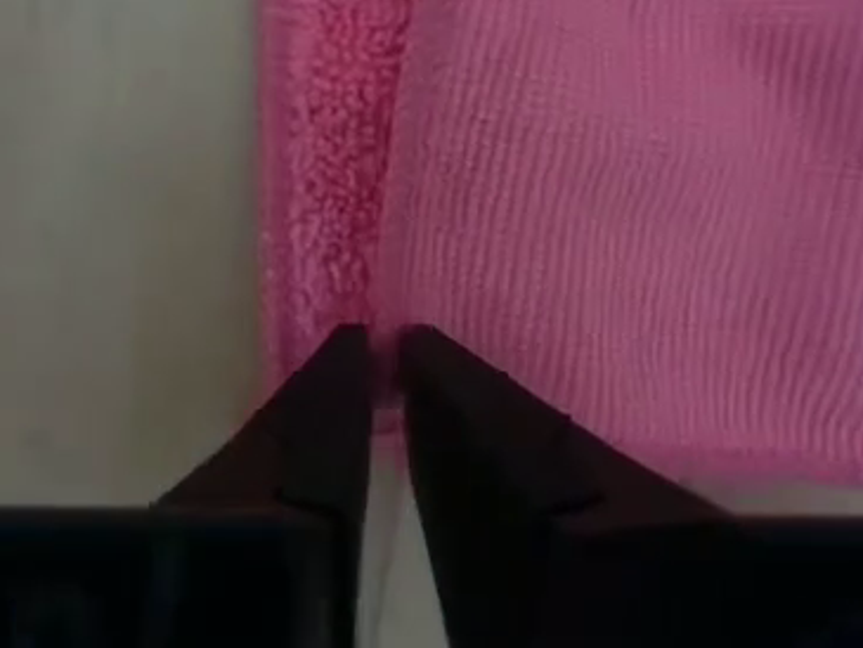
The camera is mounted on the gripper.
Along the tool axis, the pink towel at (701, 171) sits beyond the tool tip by 10 millimeters.
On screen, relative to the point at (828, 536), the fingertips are higher.
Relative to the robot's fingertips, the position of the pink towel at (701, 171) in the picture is higher.
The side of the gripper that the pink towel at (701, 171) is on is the right.
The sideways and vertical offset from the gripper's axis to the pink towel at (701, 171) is 44 millimeters to the right and 27 millimeters up.
